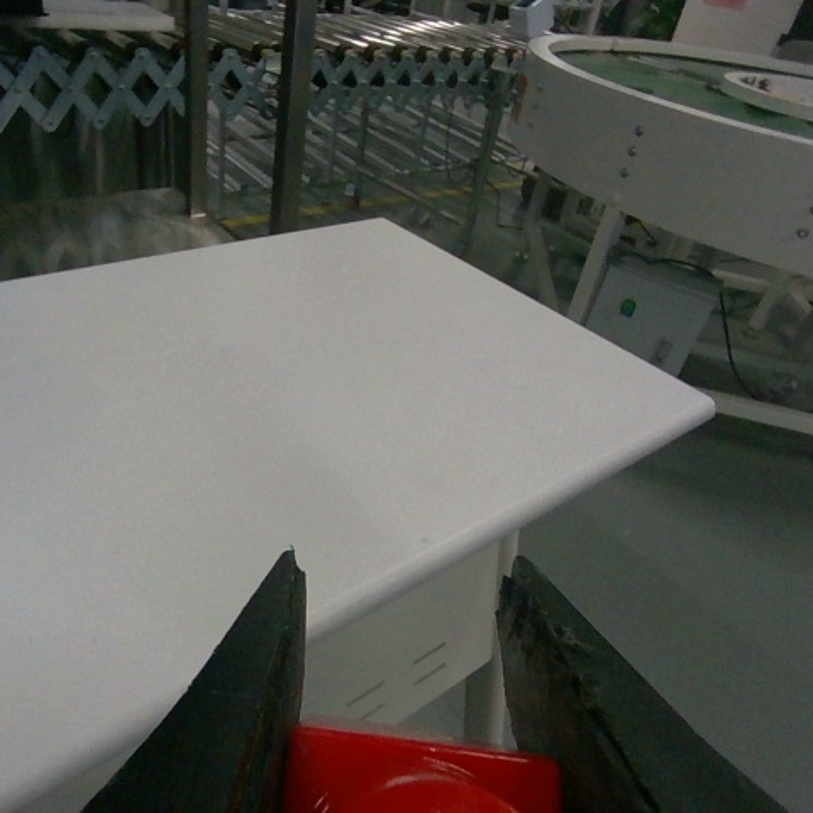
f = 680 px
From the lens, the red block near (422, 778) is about 0.071 m away.
